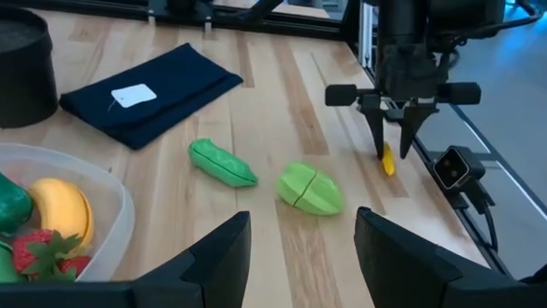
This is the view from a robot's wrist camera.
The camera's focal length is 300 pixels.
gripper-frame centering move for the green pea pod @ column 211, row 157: Left by 81 mm / down by 47 mm.
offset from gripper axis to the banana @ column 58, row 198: Left by 196 mm / down by 56 mm.
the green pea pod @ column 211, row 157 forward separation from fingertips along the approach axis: 227 mm.
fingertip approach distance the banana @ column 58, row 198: 137 mm.
